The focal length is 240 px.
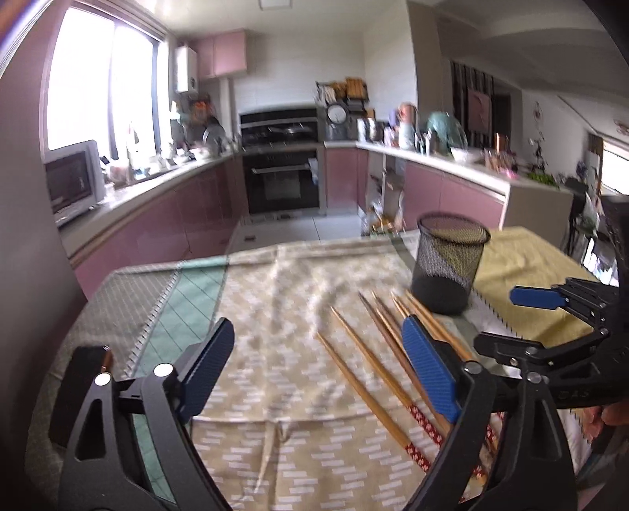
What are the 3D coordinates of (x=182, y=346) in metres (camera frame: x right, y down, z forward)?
(-0.149, 0.102, 0.223)

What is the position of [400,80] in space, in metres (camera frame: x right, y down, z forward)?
(0.735, -1.543, 1.659)

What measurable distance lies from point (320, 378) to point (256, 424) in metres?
0.07

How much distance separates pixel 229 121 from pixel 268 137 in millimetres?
620

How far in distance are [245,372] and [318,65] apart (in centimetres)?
315.2

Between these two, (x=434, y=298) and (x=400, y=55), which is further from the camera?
(x=400, y=55)

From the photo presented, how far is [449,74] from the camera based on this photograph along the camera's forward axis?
7.795 ft

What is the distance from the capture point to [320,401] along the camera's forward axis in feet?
0.57

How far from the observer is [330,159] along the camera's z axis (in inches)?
91.81

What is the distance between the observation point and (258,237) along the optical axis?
2241mm

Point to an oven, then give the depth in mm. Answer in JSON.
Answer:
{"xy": [283, 177], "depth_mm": 2376}

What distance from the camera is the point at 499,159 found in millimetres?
795

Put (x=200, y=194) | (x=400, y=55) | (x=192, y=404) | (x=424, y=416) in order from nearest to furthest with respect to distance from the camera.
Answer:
1. (x=192, y=404)
2. (x=424, y=416)
3. (x=200, y=194)
4. (x=400, y=55)

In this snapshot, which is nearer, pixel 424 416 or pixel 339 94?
pixel 424 416

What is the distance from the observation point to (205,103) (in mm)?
2209

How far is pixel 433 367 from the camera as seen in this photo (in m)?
0.07

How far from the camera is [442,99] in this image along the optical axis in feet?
4.97

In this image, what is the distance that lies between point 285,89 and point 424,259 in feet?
9.61
